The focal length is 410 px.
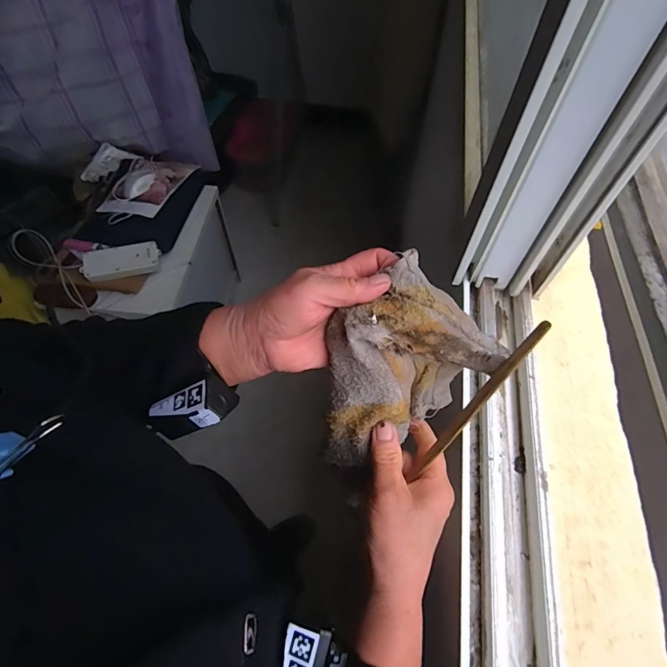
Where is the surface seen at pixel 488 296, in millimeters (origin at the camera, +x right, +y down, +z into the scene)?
(173, -41, 459)

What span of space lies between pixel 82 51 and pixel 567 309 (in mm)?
1430

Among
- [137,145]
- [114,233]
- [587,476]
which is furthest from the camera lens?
[137,145]

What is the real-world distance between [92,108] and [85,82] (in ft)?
0.248

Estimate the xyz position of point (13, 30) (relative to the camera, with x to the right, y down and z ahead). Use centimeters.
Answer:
(-85.8, -81.3, 109.9)

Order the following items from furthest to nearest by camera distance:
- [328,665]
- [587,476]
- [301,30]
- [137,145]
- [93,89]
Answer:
[301,30] → [137,145] → [93,89] → [587,476] → [328,665]

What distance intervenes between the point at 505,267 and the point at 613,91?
0.187 metres

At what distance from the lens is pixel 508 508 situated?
1.195 feet

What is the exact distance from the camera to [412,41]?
5.268 feet

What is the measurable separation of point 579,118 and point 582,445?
293 millimetres

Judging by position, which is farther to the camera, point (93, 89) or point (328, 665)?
point (93, 89)

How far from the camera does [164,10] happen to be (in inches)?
46.64

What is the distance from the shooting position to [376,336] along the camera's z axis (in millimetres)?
278

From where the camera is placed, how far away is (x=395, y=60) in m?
1.669

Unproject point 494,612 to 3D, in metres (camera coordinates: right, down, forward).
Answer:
(0.123, 0.213, 0.312)

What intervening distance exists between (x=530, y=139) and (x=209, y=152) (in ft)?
5.058

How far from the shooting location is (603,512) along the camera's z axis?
14.62 inches

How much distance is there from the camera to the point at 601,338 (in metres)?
0.472

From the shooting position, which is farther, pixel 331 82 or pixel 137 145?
pixel 331 82

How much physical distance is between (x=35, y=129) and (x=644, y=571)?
5.608ft

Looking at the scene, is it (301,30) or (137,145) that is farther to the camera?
(301,30)

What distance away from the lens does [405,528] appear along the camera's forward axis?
0.280 m

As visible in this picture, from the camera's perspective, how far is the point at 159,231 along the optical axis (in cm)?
110.2
